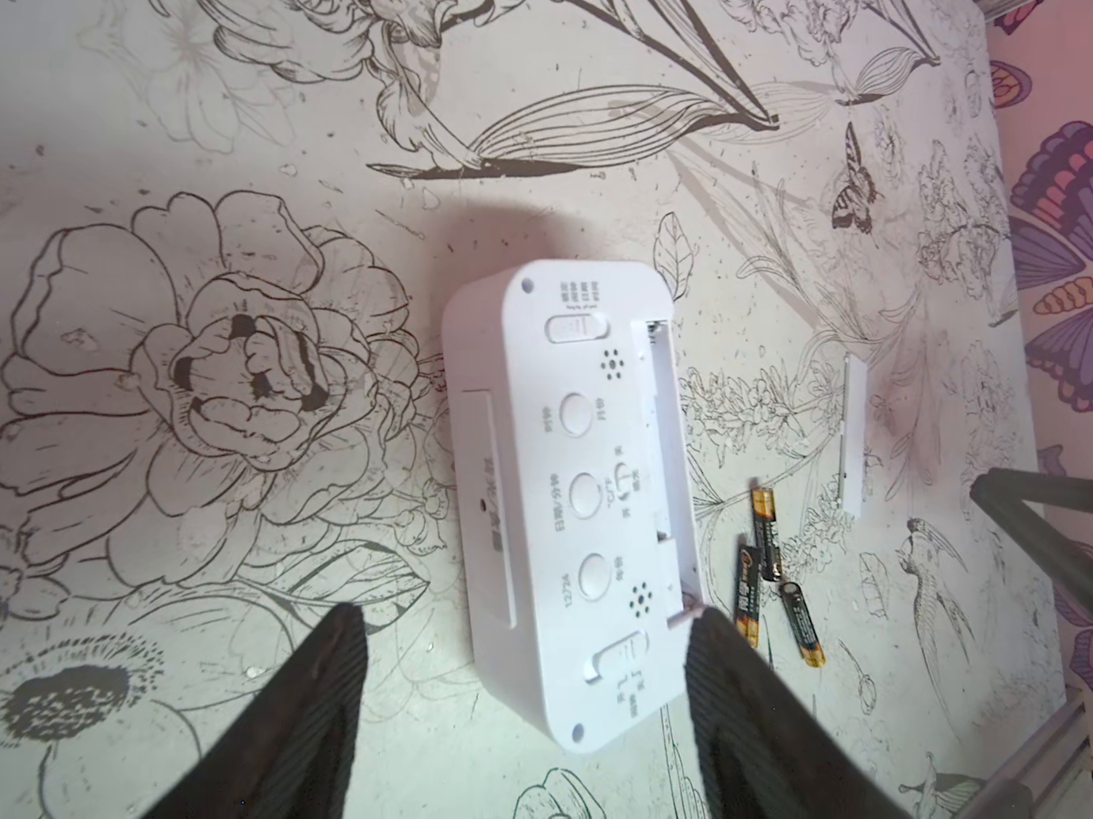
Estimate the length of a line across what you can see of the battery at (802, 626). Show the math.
Real size ≈ 4.7 cm
Endpoints: (787, 582), (817, 667)
Apparent size = √((817 − 787)² + (667 − 582)²) = 90 px
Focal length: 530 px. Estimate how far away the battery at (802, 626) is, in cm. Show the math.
Distance from the camera = focal length × real size / apparent size = 530 × 4.7 / 90 = 27.7 cm
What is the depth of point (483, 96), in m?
0.21
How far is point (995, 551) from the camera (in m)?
0.47
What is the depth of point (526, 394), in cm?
15.5
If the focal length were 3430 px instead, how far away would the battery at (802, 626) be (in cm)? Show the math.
Distance from the camera = focal length × real size / apparent size = 3430 × 4.7 / 90 = 179.1 cm
